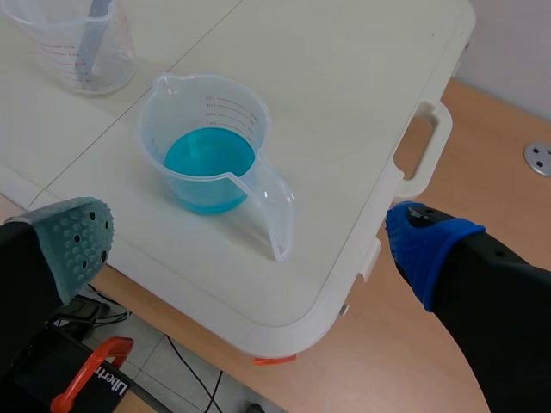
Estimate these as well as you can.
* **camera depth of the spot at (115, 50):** 32.1 centimetres
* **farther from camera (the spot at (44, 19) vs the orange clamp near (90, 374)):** the orange clamp near (90, 374)
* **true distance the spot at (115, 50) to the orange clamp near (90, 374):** 38.4 centimetres
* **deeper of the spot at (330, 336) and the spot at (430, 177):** the spot at (330, 336)
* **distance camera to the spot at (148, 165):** 32.2 centimetres
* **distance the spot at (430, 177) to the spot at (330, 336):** 27.0 centimetres
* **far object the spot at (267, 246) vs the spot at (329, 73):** the spot at (329, 73)
